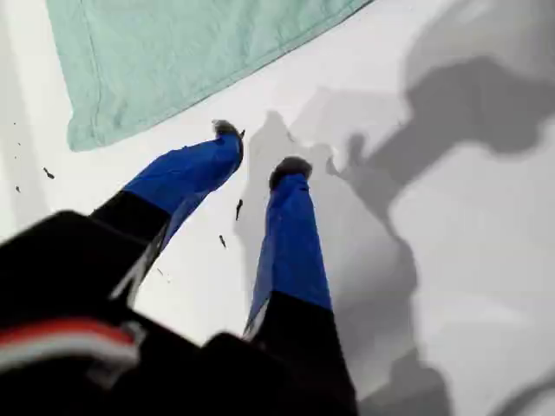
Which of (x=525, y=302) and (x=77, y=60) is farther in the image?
(x=77, y=60)

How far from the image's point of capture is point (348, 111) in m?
0.17

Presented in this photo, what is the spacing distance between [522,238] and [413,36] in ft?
0.27

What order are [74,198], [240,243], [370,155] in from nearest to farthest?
[370,155] → [240,243] → [74,198]

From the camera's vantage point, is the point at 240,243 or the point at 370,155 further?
the point at 240,243

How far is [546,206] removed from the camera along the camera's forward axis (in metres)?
0.14

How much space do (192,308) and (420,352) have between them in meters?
0.13

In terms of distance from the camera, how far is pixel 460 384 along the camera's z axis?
0.17 meters

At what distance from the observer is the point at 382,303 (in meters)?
0.18

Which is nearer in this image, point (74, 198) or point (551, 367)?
point (551, 367)

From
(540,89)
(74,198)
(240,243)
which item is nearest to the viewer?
(540,89)

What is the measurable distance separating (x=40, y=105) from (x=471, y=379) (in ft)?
1.02

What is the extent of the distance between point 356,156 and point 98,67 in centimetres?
17.6

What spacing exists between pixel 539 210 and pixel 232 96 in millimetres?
137

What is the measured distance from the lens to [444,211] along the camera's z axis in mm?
160

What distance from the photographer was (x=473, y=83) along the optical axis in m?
0.15

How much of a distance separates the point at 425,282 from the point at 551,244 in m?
0.04

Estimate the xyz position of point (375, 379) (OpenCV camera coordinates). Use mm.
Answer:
(44, 74, 185)

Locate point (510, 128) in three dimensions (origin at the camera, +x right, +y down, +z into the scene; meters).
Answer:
(0.079, -0.027, 0.144)

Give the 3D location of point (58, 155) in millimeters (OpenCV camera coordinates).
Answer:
(-153, -37, 302)

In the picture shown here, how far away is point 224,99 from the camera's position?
0.21m

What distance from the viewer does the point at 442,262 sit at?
0.16 metres

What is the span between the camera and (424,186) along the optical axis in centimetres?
16.2
